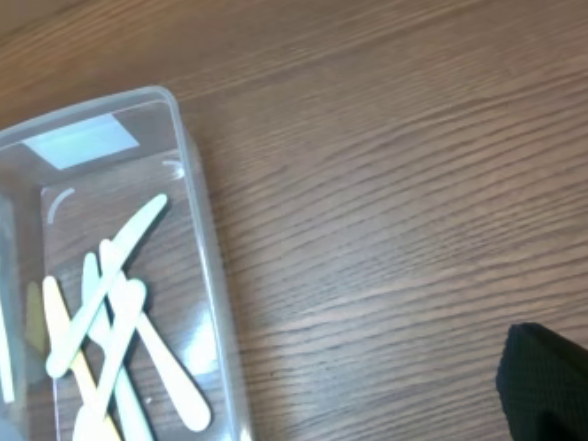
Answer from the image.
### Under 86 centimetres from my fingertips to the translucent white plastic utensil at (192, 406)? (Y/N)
Y.

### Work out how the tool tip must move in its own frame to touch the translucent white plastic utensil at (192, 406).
Left by 2.3 centimetres / down by 29.5 centimetres / forward by 23.9 centimetres.

